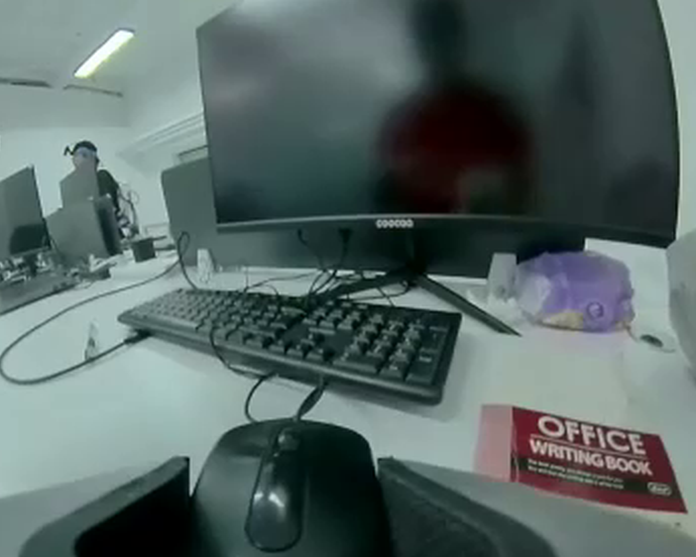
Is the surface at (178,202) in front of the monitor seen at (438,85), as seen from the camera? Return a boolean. False
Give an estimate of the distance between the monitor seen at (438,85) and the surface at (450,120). 4.1 centimetres
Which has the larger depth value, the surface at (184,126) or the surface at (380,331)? The surface at (184,126)
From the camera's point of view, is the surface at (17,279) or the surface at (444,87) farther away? The surface at (17,279)
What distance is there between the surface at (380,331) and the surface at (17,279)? 157.1 centimetres
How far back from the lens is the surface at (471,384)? 25.7 centimetres
